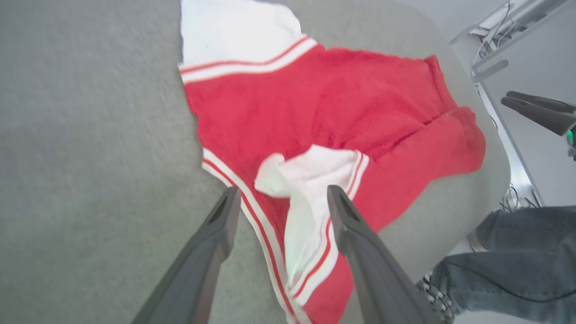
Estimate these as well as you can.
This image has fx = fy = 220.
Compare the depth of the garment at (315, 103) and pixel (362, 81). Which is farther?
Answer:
pixel (362, 81)
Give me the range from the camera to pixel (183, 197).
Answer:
Pixel (183, 197) sits about 174 mm away.
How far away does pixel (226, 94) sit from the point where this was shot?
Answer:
Close to 214 mm.
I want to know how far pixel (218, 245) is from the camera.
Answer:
Its depth is about 74 mm.
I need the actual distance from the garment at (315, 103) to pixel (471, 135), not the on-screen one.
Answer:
Around 297 mm, point to point.
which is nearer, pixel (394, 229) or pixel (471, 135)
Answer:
Pixel (394, 229), it seems.
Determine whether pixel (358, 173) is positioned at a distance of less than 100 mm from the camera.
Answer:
Nope
